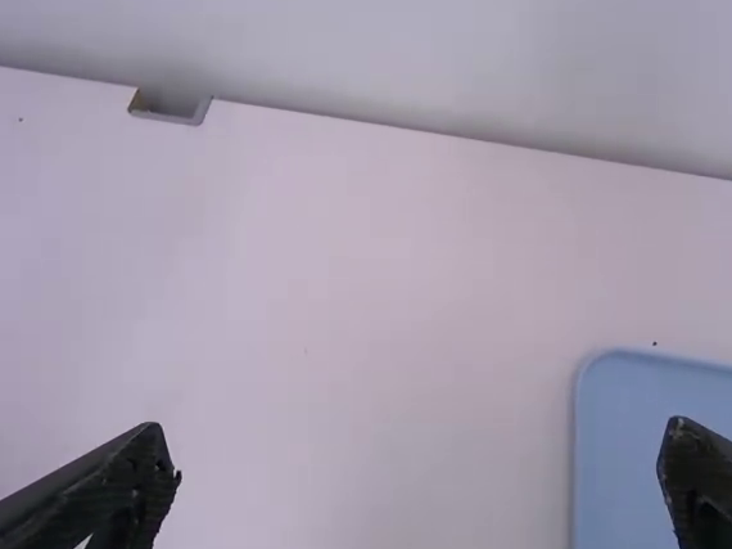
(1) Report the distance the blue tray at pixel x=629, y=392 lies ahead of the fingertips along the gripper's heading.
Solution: 8.0 inches
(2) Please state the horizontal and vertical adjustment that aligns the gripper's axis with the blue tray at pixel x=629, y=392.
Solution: right by 5.8 inches, then down by 6.2 inches
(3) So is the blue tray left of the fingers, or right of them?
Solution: right
